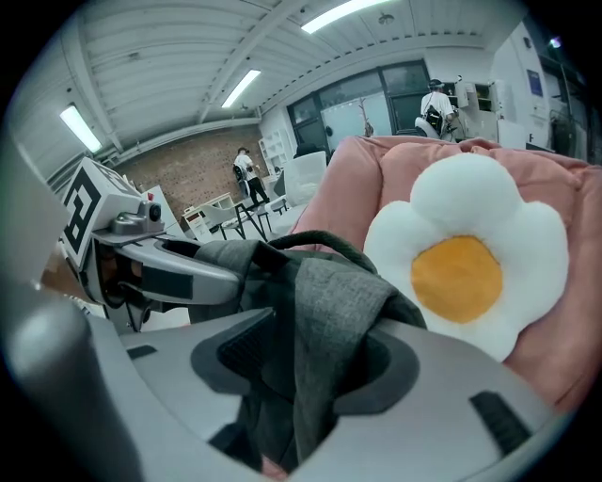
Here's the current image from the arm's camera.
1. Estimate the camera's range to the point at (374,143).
approximately 0.29 meters
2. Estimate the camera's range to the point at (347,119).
approximately 2.71 meters
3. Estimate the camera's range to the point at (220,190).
approximately 3.45 meters
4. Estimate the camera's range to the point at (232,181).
approximately 3.65 meters
